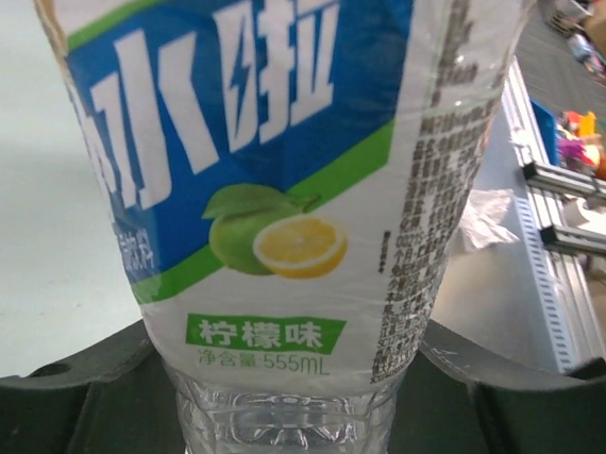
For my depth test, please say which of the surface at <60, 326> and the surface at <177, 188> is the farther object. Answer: The surface at <60, 326>.
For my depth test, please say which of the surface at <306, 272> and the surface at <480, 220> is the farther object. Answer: The surface at <480, 220>.
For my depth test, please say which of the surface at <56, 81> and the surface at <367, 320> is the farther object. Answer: The surface at <56, 81>.
